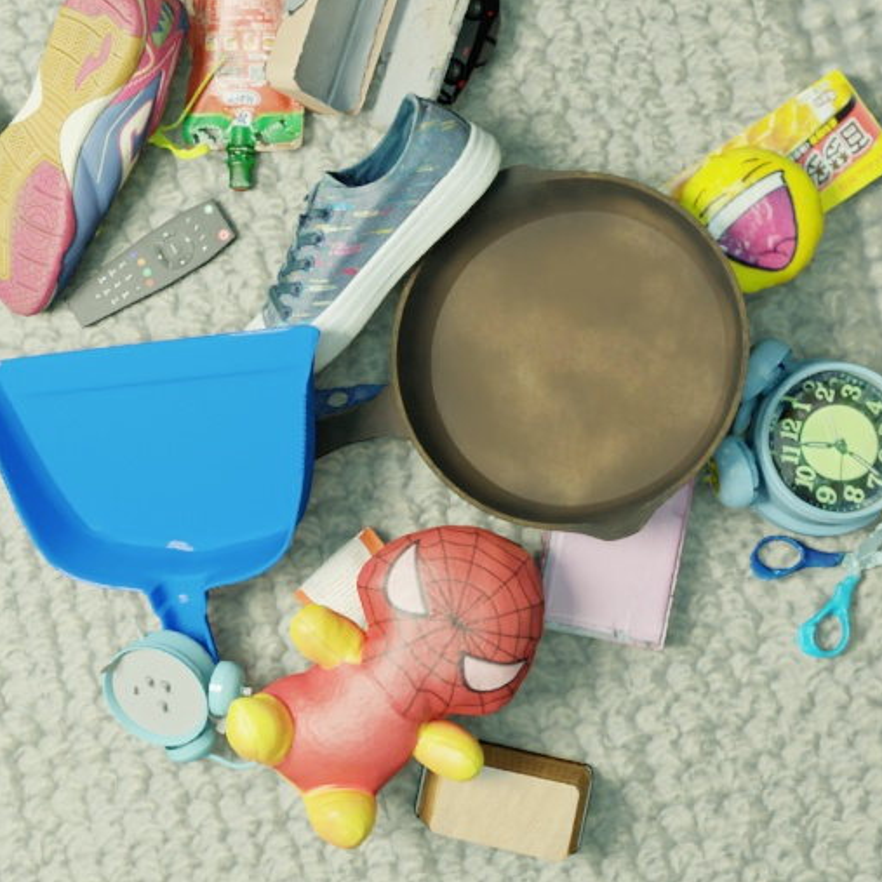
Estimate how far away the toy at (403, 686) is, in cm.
100.3
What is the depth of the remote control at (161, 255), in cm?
110.5
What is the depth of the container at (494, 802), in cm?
103.9
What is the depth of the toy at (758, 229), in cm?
102.6
